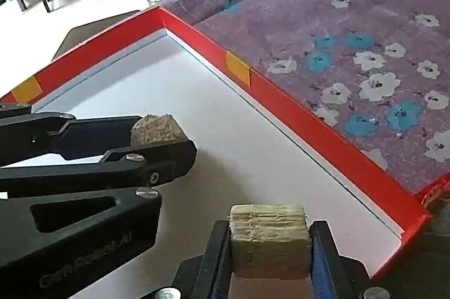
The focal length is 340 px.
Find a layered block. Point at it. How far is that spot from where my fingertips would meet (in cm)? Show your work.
Where the fingertips would meet: pixel (267, 240), depth ≈ 12.9 cm
Layered block: pixel (270, 242), depth ≈ 11.0 cm
Ahead = object depth − fingertip depth = 11.0 − 12.9 = -1.9 cm
Right of the fingertips ≈ 0.1 cm
Down from the fingertips ≈ -0.4 cm
Straight-line distance = √(ahead² + right² + down²) = √((-1.9)² + 0.1² + (-0.4)²) = 1.9 cm
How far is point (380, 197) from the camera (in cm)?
13.6
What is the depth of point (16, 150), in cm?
11.9
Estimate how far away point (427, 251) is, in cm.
13.4
